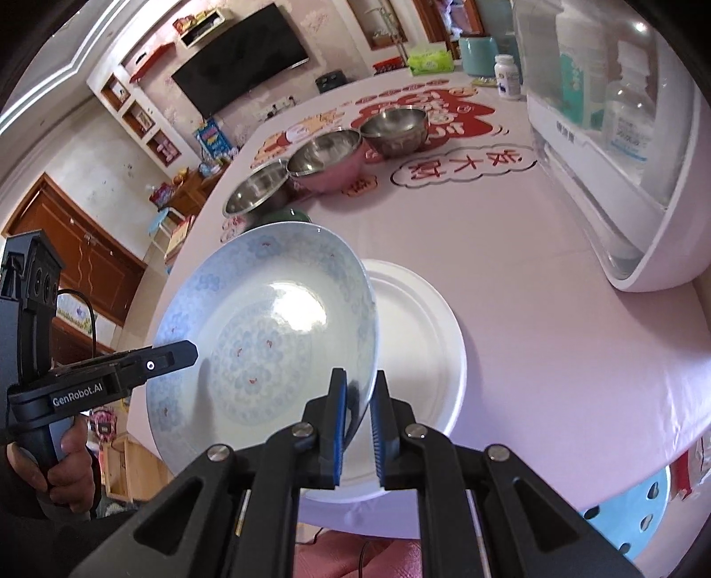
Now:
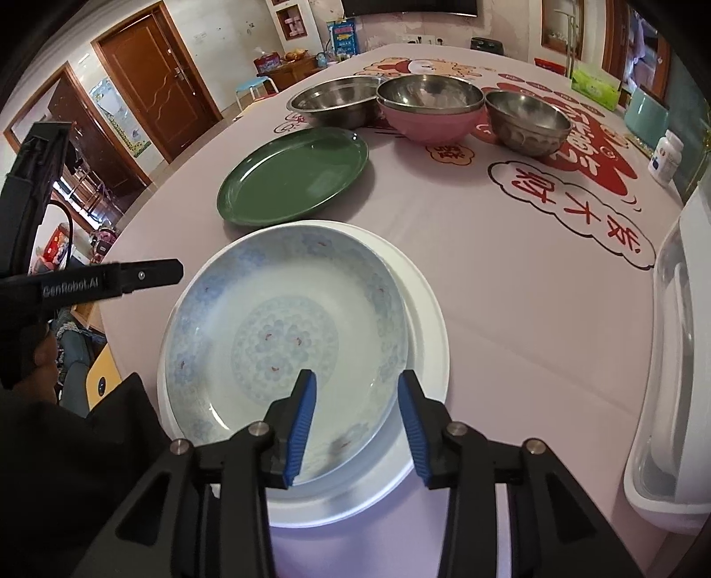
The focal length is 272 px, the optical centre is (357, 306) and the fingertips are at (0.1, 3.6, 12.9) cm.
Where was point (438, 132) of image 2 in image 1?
[345, 176]
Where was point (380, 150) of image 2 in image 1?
[314, 212]
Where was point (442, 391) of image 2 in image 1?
[456, 326]
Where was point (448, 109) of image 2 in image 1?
[343, 157]
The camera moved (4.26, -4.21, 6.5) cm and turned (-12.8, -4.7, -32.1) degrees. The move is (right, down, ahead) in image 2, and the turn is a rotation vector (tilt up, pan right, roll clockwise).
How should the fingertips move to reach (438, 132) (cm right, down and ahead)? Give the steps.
Match in image 1: (345, 176)
Lens distortion: too large to triangulate
Depth ≈ 22.6 cm
Right of the camera ≈ 8.3 cm
Down from the camera ≈ -17.7 cm
Offset = (right, down, depth) − fingertips = (8.3, -17.7, 22.6) − (0.1, 3.6, 12.9) = (8.2, -21.3, 9.7) cm
Would closing now pinch that exact spot? no
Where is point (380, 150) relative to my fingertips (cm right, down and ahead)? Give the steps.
Match in image 1: (314, 212)
Lens distortion: too large to triangulate
Depth ≈ 27.6 cm
Right of the camera ≈ 2.7 cm
Down from the camera ≈ -17.9 cm
Offset = (right, down, depth) − fingertips = (2.7, -17.9, 27.6) − (0.1, 3.6, 12.9) = (2.6, -21.5, 14.7) cm
Would closing now pinch that exact spot? no
